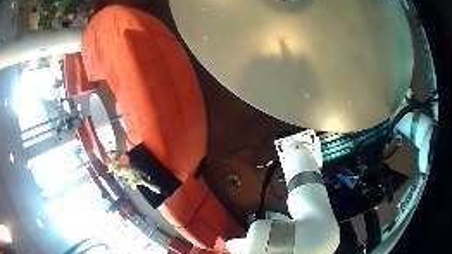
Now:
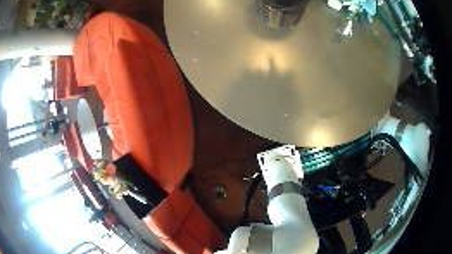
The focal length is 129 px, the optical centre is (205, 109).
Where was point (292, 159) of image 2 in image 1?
[311, 146]
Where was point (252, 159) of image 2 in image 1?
[267, 146]
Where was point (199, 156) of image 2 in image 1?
[212, 143]
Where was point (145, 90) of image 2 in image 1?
[155, 79]
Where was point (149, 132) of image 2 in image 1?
[161, 121]
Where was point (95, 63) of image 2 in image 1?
[103, 57]
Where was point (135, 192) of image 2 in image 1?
[149, 182]
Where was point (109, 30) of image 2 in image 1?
[114, 23]
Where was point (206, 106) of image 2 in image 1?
[219, 90]
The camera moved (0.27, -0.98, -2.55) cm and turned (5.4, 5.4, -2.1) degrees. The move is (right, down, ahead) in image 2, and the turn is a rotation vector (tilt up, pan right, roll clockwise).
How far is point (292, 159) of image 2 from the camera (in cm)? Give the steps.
Match in image 1: (311, 146)
Lens distortion: too large to triangulate
Depth by eye ~ 34.3 cm
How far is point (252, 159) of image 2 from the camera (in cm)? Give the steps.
Match in image 1: (267, 146)
Lens distortion: too large to triangulate
Depth by eye ~ 102.7 cm
